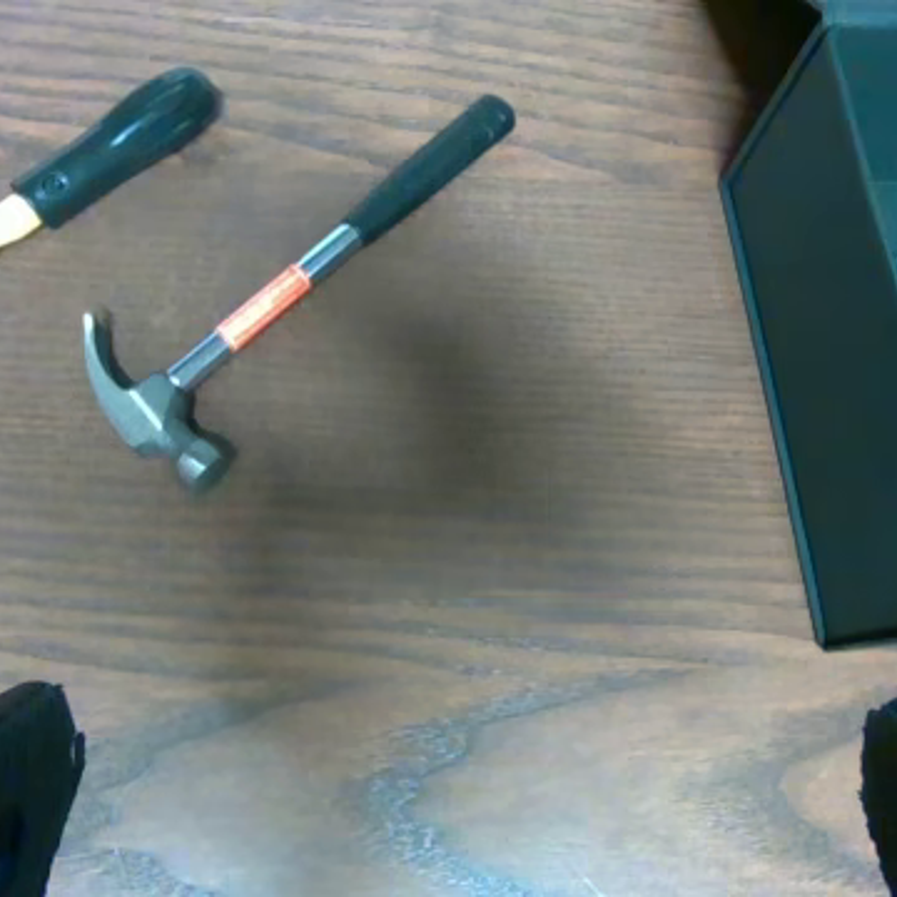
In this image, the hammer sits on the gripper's left.
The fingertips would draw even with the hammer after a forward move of one hundred fifty-seven millimetres.
